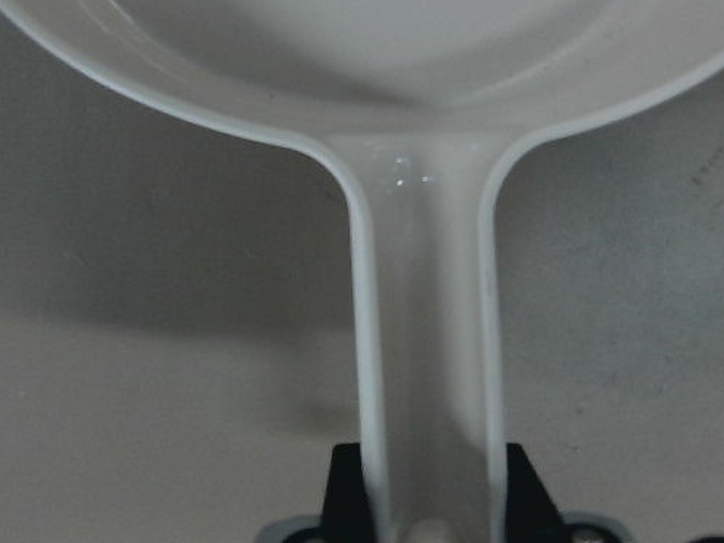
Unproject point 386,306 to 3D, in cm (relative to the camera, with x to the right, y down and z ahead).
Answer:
(0.5, 0.7, 14.0)

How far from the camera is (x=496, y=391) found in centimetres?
13.4

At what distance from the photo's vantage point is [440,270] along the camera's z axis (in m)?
0.140

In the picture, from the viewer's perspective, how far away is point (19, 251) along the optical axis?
21.7cm

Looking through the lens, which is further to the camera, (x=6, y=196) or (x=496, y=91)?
(x=6, y=196)

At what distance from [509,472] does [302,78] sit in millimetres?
110

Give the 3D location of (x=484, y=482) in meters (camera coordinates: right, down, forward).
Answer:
(0.024, 0.040, 0.133)

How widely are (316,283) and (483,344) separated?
4.01 inches

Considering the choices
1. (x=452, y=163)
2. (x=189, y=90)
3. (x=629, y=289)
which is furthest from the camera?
(x=629, y=289)

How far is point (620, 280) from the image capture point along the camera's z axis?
238 mm

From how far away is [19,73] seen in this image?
20.0cm

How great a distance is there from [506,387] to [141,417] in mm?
127

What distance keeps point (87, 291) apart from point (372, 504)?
0.440 feet

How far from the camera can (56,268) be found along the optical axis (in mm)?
219

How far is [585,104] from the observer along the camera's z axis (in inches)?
6.00

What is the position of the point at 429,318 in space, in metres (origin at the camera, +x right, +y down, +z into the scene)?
(0.014, 0.010, 0.140)

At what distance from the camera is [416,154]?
0.144 metres

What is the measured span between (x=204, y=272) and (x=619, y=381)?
0.153 m

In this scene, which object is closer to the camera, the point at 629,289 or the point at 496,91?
the point at 496,91

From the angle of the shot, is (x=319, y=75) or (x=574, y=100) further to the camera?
(x=319, y=75)

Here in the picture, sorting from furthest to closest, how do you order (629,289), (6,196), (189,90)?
(629,289)
(6,196)
(189,90)

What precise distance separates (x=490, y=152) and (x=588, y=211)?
0.103 meters

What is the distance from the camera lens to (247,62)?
0.579ft
